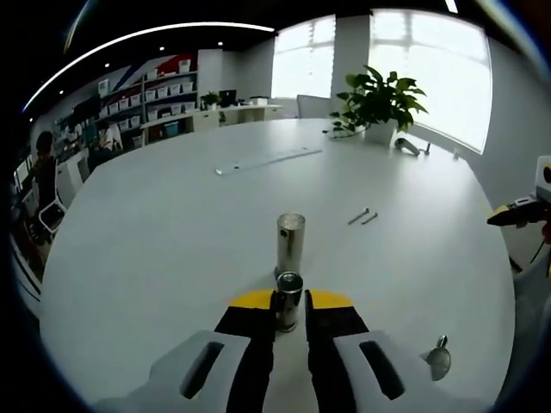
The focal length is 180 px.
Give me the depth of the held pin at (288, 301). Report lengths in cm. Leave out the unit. 9.1
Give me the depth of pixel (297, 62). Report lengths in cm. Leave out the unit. 276.0
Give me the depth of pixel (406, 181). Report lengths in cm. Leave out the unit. 36.6
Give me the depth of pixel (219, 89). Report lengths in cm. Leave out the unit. 411.6
